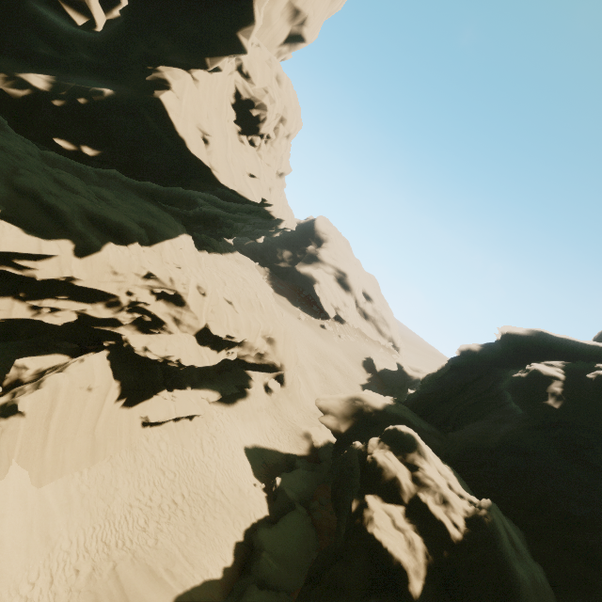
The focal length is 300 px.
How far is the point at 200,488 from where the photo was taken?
1560 centimetres

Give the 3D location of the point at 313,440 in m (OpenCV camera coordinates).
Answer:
(1.11, 12.25, 26.41)

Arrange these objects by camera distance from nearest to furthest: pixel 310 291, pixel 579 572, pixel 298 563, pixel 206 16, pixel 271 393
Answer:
pixel 579 572 < pixel 206 16 < pixel 298 563 < pixel 271 393 < pixel 310 291

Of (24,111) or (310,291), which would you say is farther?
(310,291)

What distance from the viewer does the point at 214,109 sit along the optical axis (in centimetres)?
1627

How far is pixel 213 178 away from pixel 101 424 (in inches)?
492

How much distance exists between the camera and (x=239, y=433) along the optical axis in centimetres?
2148

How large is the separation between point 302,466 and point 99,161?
21491 mm

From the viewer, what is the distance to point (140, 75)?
13.7 metres

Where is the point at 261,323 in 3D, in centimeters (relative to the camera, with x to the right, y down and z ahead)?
(-292, 165, 2248)

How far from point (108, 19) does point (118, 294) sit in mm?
10708

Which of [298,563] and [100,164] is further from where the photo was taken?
[298,563]

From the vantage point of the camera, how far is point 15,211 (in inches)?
442

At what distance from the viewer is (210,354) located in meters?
17.7

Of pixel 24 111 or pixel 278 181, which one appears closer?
pixel 24 111

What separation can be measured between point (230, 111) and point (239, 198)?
5.16 metres

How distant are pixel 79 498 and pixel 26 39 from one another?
61.3 feet

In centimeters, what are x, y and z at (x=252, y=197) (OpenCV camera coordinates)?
(-252, -541, 1568)

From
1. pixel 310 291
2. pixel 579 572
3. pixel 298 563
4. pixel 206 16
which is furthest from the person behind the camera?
pixel 310 291

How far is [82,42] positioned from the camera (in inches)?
519

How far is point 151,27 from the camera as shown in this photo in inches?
520

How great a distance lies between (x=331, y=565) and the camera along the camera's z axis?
10.4 metres

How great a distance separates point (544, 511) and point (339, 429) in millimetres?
11312
